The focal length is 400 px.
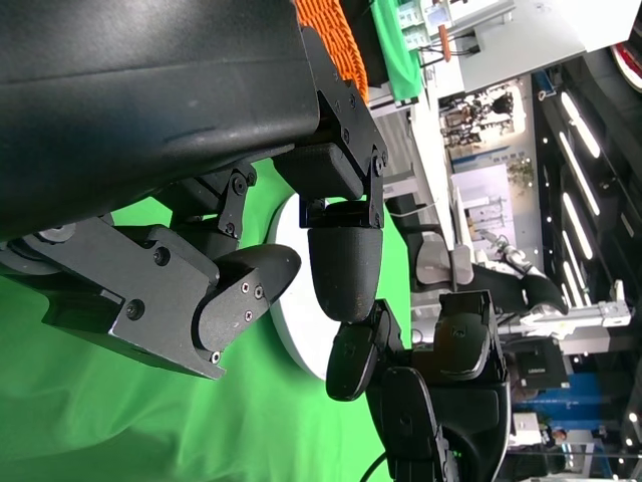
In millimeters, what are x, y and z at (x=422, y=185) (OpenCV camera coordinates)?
(319, -188, 1320)

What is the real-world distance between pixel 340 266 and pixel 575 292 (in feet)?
18.948

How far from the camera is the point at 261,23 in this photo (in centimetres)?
7.2

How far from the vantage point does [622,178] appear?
4.577 metres

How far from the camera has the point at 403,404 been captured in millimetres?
215

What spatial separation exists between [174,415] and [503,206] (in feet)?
17.288

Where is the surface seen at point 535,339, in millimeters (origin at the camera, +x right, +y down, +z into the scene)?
(1450, 687, 2726)

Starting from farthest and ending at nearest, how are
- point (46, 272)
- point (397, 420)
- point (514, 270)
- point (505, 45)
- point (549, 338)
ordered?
point (549, 338)
point (514, 270)
point (505, 45)
point (397, 420)
point (46, 272)

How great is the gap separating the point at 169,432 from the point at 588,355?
5689mm

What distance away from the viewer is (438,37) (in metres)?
1.082

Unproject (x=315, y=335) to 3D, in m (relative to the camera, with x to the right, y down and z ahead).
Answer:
(-0.013, 0.098, 0.410)

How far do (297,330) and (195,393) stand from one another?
0.131 m

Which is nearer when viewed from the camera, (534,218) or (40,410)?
(40,410)

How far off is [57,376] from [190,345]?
14.1 centimetres

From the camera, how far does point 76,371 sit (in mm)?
192

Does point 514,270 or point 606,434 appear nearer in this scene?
point 514,270

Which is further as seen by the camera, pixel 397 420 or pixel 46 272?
pixel 397 420

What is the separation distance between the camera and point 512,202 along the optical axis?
192.77 inches

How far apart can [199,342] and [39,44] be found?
0.065 metres

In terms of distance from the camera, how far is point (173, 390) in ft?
0.780

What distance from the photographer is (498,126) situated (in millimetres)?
4657

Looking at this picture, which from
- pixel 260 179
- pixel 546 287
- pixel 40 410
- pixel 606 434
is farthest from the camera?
pixel 606 434

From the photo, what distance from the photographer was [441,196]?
1520 millimetres
